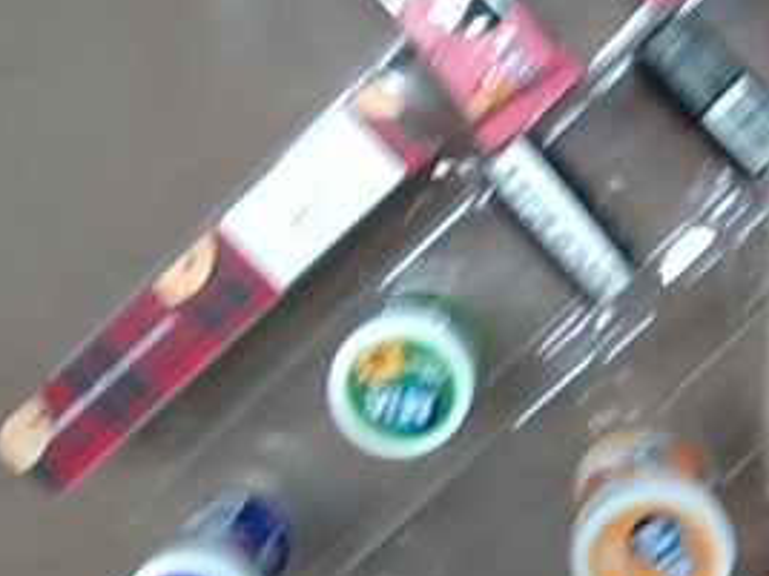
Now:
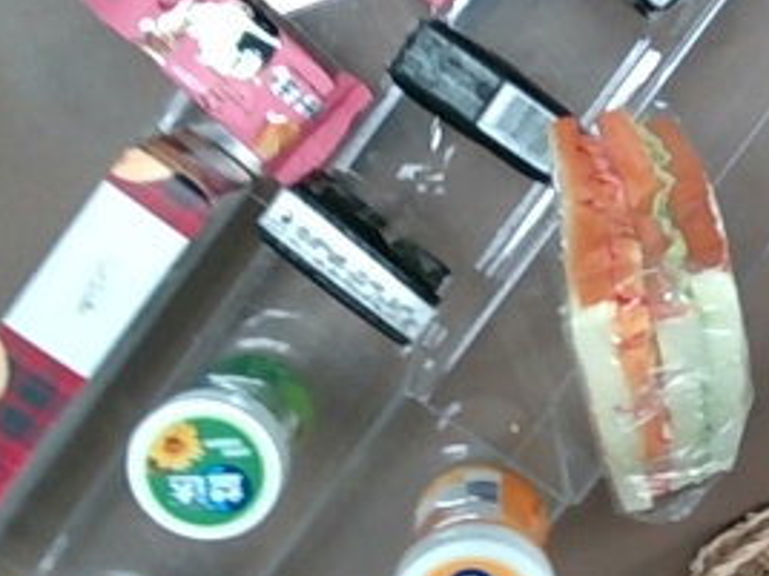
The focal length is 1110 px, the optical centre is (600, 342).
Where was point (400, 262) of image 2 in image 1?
[607, 228]
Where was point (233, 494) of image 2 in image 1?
[422, 414]
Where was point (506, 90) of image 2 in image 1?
[736, 88]
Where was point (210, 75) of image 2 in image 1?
[436, 30]
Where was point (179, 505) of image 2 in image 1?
[369, 417]
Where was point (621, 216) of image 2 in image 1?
out of view
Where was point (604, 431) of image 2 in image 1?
out of view
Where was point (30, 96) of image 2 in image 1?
[248, 21]
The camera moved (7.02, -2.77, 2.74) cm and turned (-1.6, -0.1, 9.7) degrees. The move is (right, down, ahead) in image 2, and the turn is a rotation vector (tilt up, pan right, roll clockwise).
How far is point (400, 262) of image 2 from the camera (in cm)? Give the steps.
Match in image 1: (607, 228)
Lens distortion: small
Corrected for the turn = (607, 228) rotated by (1.6, 0.1, -9.7) degrees = (587, 197)
Shift in x = 587 − 400 = 187 px
Pixels from centre = 587 − 600 = -13 px
Depth = (focal length × move right − pixels from centre × move ahead) / shift = (1110 × 7.02 − (-13) × 2.74) / 187 = (7792.2 − (-35.62)) / 187 = 7827.82 / 187 = 41.9 cm
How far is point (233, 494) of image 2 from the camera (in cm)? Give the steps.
Match in image 1: (422, 414)
Lens distortion: small
Corrected for the turn = (422, 414) rotated by (1.6, 0.1, -9.7) degrees = (436, 412)
Shift in x = 436 − 233 = 203 px
Pixels from centre = 436 − 600 = -164 px
Depth = (focal length × move right − pixels from centre × move ahead) / shift = (1110 × 7.02 − (-164) × 2.74) / 203 = (7792.2 − (-449.36)) / 203 = 8241.56 / 203 = 40.6 cm
